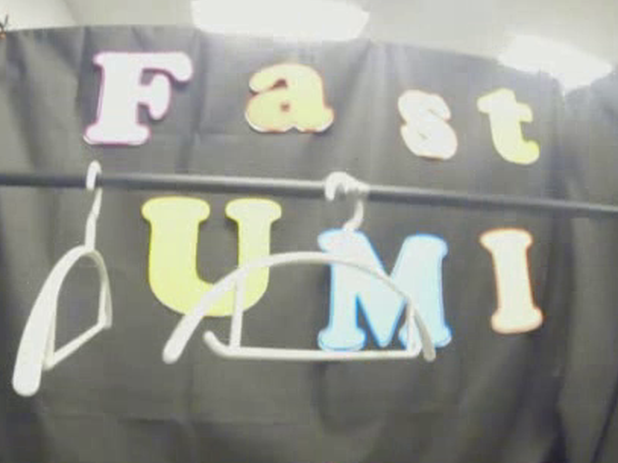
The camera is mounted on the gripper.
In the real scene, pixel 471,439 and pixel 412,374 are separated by 22 cm, point to point.
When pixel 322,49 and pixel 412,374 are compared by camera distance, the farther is pixel 322,49.
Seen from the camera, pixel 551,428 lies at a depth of 95 cm.
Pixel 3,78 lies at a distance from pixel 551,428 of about 155 cm.
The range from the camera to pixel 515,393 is 93 cm.
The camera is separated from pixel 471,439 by 88 cm.
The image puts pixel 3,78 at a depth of 87 cm.
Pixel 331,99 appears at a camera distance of 104 cm.
